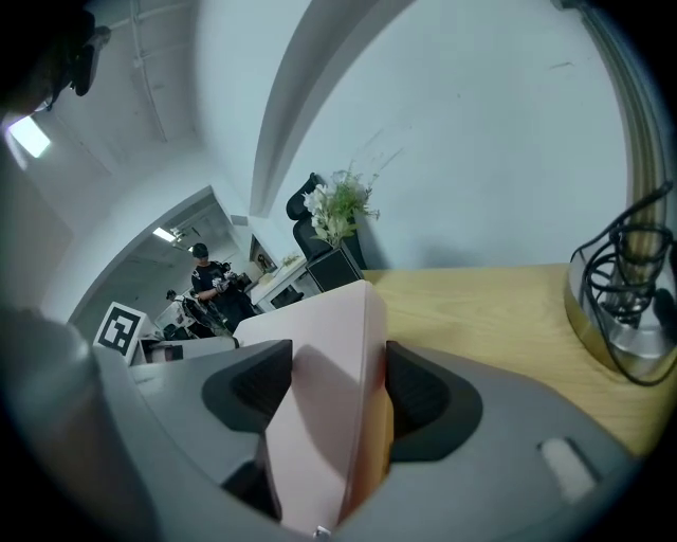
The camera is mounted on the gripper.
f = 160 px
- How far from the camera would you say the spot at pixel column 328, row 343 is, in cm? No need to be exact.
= 9
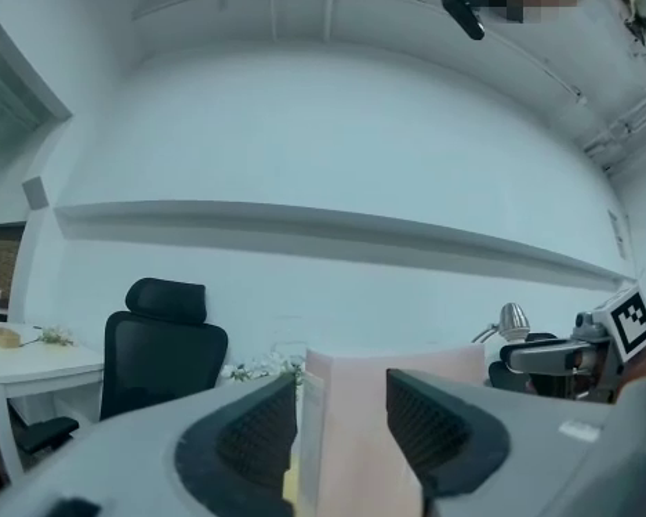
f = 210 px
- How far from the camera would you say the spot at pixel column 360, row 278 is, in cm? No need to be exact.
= 89
